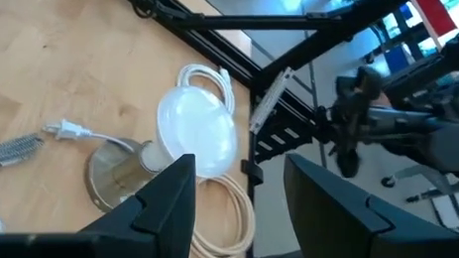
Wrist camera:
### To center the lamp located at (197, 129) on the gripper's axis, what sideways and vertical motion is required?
2.1 cm left, 6.3 cm down

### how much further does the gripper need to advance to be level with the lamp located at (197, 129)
17.4 cm

